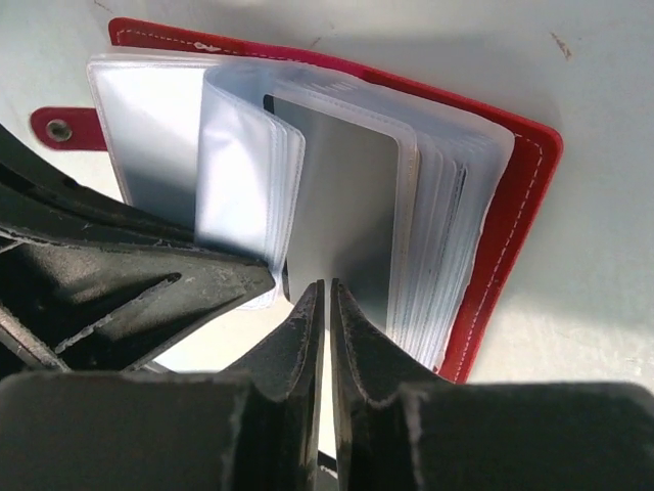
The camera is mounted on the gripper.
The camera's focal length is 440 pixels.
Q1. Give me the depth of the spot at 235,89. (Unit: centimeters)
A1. Roughly 13.3cm.

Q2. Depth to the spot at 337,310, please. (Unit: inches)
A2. Approximately 4.6in.

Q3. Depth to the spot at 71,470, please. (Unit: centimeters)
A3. The camera is 2.9cm from the spot at 71,470.

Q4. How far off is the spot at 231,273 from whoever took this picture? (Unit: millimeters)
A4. The camera is 168mm from the spot at 231,273.

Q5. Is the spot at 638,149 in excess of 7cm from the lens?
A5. yes

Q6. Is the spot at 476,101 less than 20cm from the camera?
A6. yes

